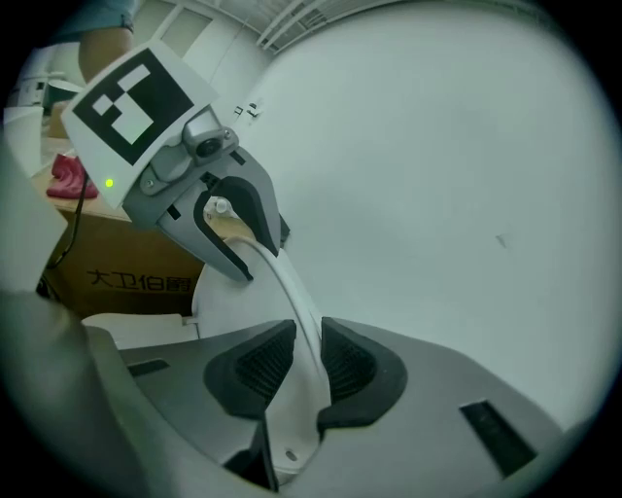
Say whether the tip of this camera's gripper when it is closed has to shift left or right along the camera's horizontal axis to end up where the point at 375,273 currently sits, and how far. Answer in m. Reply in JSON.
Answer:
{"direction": "right", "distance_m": 0.146}

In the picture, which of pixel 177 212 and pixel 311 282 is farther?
pixel 311 282

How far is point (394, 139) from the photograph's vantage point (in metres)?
0.29

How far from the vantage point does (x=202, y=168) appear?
89 mm

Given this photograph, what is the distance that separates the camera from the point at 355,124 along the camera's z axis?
365mm

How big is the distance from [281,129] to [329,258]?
74.3 cm

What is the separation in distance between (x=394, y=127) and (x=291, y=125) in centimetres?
52.9

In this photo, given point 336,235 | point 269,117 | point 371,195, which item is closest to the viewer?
point 371,195

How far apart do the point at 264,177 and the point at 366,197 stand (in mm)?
274

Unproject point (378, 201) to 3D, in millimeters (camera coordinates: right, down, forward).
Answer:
(155, -103, 309)

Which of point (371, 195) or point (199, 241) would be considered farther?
point (371, 195)

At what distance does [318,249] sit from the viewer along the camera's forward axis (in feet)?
1.33

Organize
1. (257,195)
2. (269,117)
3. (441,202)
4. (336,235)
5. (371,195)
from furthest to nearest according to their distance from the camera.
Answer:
(269,117) → (336,235) → (371,195) → (441,202) → (257,195)

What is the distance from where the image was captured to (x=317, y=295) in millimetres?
381

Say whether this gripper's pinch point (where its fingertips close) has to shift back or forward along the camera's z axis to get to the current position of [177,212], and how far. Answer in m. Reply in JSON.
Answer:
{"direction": "back", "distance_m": 0.021}

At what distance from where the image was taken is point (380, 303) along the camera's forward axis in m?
0.28

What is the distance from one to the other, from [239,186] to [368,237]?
0.28 meters

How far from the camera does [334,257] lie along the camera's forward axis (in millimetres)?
367

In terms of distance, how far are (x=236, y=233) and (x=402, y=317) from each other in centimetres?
45.8

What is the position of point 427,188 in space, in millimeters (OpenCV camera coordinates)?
(237, -120, 240)

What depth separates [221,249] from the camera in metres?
0.11

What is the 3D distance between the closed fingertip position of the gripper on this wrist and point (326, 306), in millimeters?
276

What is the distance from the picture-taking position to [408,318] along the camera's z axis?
0.777 ft

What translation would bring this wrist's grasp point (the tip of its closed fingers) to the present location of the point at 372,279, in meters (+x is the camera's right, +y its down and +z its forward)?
(0.141, 0.016, 0.191)

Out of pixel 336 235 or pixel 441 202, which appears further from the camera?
pixel 336 235

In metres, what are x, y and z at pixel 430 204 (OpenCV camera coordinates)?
(0.235, -0.084, 0.236)

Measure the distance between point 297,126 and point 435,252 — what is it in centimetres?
71.3
